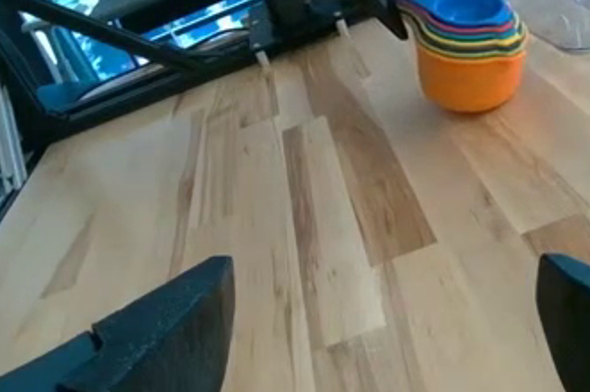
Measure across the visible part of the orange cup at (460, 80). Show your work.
Physical span ≈ 7.6 cm
Edges: (420, 79), (520, 82)
Span in the image = √((520 - 420)² + (82 - 79)²) = 100 px
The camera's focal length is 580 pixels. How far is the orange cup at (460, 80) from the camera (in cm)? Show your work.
Distance = focal length × physical span / span in the image = 580 × 7.6 / 100 = 44.1 cm
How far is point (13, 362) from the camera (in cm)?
39.9
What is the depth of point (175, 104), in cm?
72.2
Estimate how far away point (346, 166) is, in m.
0.459
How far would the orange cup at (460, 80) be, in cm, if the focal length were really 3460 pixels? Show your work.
Distance = focal length × physical span / span in the image = 3460 × 7.6 / 100 = 263.0 cm
